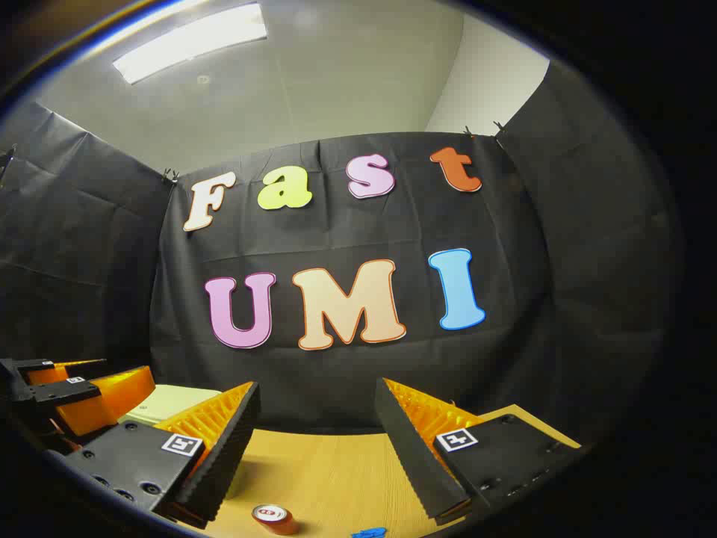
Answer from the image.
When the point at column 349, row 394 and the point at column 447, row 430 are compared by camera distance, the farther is the point at column 349, row 394.
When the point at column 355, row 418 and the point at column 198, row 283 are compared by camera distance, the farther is the point at column 198, row 283.
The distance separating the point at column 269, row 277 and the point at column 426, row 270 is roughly 0.558 m.
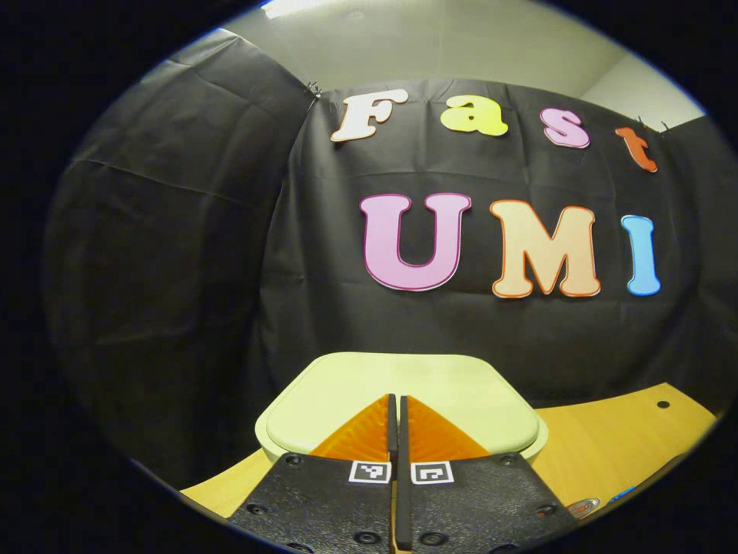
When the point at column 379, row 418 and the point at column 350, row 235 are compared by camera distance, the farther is the point at column 350, row 235.
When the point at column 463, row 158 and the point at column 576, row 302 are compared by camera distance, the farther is the point at column 463, row 158.
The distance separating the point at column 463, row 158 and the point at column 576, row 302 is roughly 0.537 m.
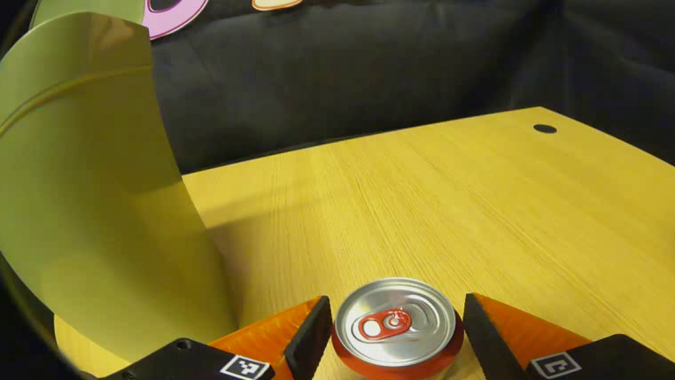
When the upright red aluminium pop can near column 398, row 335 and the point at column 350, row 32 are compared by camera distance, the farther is the point at column 350, row 32.
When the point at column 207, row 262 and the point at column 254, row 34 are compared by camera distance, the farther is the point at column 254, row 34.
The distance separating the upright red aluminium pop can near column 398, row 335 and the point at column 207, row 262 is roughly 0.204 m.
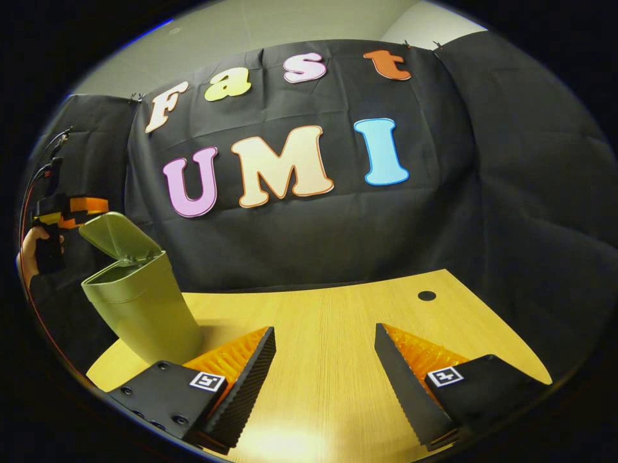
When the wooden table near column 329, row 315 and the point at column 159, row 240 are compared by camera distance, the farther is the point at column 159, row 240.
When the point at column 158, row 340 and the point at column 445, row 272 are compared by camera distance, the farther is the point at column 445, row 272.
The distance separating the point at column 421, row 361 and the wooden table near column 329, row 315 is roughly 0.486 m.
